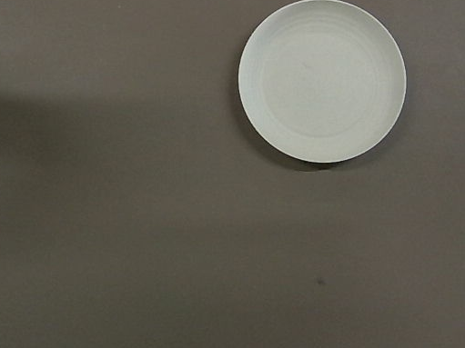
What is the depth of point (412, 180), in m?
0.848
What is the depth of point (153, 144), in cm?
85.3
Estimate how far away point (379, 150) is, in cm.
85.2
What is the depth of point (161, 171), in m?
0.848
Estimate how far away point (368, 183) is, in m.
0.849
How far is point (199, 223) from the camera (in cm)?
84.3
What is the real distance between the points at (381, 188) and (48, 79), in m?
0.483
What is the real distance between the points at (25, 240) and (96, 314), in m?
0.139
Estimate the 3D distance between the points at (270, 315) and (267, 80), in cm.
31.7
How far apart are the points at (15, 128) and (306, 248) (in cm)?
42.9
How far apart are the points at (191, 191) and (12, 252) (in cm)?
25.5
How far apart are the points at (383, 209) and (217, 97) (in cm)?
27.3
